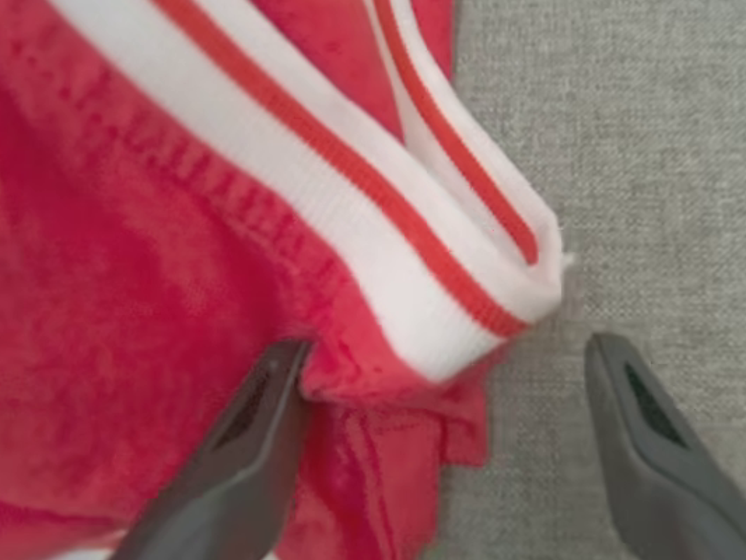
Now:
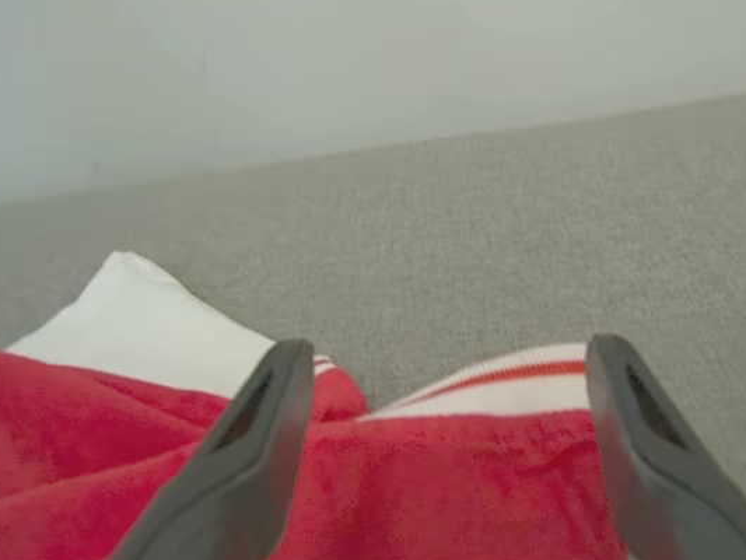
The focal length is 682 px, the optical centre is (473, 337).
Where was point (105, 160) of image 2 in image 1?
out of view
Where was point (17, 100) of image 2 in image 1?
out of view
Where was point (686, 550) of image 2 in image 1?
on the gripper
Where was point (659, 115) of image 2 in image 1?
out of view
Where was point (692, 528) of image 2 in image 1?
on the gripper
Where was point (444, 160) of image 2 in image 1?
out of view
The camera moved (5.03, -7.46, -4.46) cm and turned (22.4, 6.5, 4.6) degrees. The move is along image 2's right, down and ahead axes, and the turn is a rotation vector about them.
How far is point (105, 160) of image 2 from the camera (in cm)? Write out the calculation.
Same point in image 1: out of view, so can't triangulate
Estimated depth ≈ 54.3 cm
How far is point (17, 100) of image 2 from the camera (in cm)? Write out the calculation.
Same point in image 1: out of view, so can't triangulate
Estimated depth ≈ 50.4 cm
